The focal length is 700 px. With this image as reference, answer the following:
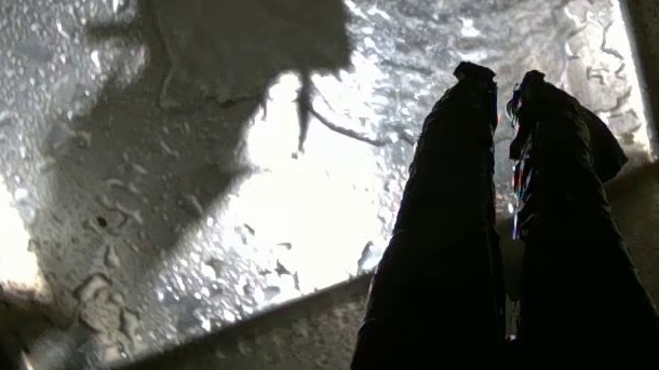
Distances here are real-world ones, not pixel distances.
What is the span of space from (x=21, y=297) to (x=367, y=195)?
0.235 metres

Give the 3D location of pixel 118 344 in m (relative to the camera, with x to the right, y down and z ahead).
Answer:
(-0.140, 0.108, 0.506)

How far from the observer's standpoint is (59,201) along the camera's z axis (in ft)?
1.566

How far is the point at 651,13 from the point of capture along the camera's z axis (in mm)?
446

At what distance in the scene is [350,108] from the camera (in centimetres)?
48.9

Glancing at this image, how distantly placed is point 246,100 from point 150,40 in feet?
0.232

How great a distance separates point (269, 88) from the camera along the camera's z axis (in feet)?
1.580

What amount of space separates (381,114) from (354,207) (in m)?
0.068

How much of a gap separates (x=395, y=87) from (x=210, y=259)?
174 millimetres

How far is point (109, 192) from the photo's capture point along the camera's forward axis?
0.482m

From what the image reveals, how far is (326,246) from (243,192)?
0.227 feet

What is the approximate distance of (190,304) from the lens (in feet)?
1.659

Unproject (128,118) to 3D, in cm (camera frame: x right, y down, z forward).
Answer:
(-12.6, -4.3, 47.2)

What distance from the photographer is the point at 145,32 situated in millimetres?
464

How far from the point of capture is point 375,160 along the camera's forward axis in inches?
19.56

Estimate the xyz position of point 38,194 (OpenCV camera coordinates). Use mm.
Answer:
(-181, 6, 475)

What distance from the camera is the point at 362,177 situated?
49.8 cm

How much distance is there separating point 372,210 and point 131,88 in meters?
0.179
